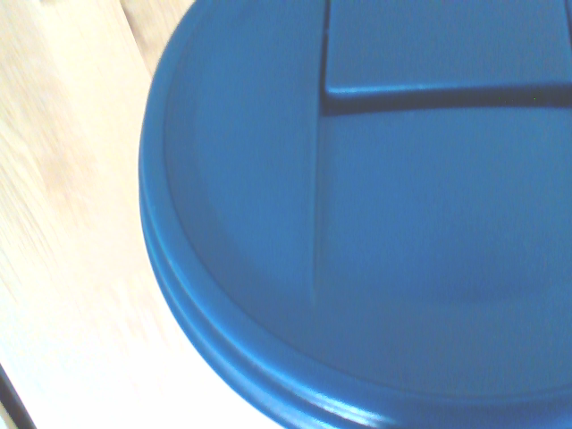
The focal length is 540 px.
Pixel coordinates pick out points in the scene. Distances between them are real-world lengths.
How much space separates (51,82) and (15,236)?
12.3cm

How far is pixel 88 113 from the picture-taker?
0.390 metres

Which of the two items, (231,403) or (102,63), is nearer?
(102,63)

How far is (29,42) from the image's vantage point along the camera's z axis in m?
0.372

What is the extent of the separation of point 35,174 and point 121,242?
79mm

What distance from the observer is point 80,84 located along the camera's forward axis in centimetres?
38.3

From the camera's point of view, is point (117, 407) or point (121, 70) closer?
point (121, 70)

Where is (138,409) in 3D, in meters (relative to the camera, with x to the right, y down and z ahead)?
(-0.129, 0.174, 0.477)

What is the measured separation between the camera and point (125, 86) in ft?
1.262

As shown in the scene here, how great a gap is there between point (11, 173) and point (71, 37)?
0.365 ft

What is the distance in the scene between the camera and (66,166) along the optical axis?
15.83 inches

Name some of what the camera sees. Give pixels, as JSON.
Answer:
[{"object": "lid", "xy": [375, 206]}]

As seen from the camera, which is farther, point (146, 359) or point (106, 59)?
point (146, 359)

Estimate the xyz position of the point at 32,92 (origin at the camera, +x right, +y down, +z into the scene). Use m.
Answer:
(-0.178, -0.082, 0.384)

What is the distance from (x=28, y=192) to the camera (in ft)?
1.339

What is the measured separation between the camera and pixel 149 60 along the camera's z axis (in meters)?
0.379

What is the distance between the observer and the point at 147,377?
46.5 centimetres

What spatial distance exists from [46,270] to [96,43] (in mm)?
180
